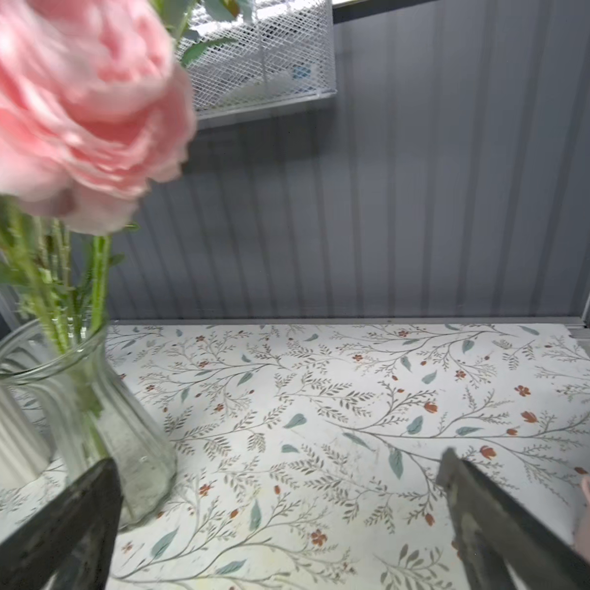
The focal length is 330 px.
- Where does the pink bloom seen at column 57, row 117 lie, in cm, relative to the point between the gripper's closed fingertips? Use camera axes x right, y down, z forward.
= (-6.2, -9.3, -0.7)
